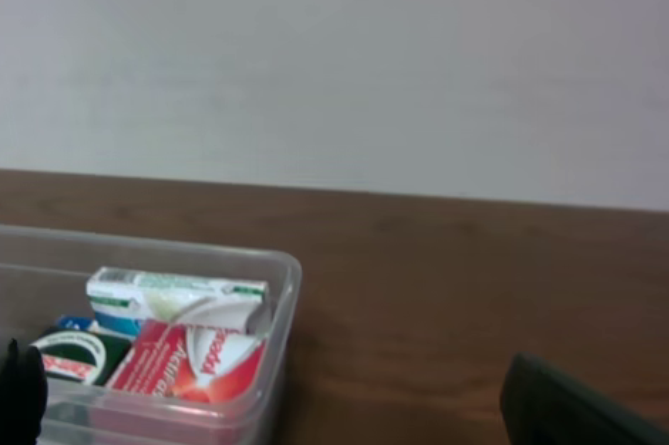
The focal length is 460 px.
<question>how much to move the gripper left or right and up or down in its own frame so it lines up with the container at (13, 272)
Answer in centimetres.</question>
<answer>The alignment correction needed for the container at (13, 272) in gripper coordinates is 20 cm left and 11 cm down.</answer>
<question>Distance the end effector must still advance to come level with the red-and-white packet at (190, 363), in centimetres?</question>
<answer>Roughly 13 cm ahead of the tips.</answer>
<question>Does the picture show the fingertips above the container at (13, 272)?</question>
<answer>No.</answer>
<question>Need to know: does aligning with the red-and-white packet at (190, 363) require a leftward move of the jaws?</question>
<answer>yes</answer>
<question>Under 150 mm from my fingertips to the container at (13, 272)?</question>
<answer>no</answer>
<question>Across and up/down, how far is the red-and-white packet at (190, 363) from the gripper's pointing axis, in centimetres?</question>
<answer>It's 5 cm left and 11 cm down in the gripper's frame.</answer>
